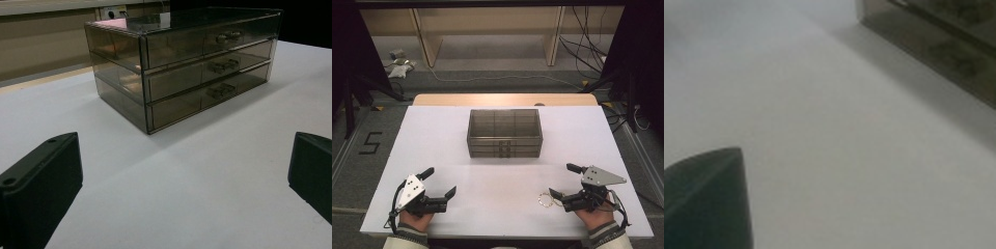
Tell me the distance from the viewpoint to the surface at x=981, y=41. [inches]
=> Maybe 10.0 inches.
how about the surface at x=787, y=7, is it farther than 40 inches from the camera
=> no
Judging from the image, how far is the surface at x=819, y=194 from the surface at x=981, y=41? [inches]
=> Somewhere around 4.9 inches.
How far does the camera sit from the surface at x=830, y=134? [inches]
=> It's 10.6 inches away.
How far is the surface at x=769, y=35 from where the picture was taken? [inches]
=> Roughly 14.7 inches.
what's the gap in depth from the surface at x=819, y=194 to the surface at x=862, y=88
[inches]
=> It's 2.7 inches farther away.
